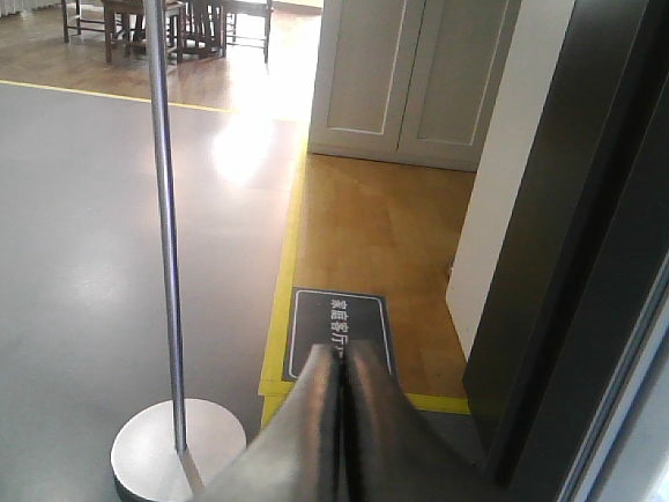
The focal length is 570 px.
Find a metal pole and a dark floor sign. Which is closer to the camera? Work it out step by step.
Metal pole: at (169, 251), depth ≈ 96.7 cm
Dark floor sign: at (333, 318), depth ≈ 172.9 cm
Compare the depths: 96.7 < 172.9
Closer to the camera: metal pole
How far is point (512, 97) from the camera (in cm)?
150.2
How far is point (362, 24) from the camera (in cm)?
273.9
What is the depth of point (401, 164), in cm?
301.5
